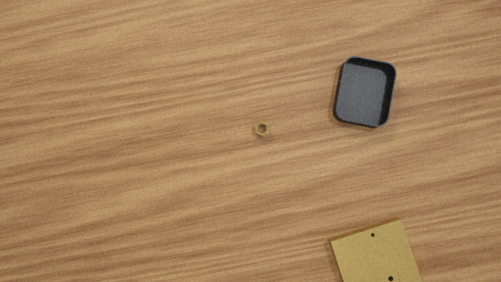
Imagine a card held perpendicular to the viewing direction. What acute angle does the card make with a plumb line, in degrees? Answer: 87°
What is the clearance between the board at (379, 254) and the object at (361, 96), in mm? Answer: 125 mm
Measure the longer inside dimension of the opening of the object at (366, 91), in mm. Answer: 85 mm
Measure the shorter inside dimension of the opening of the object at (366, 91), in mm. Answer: 68 mm
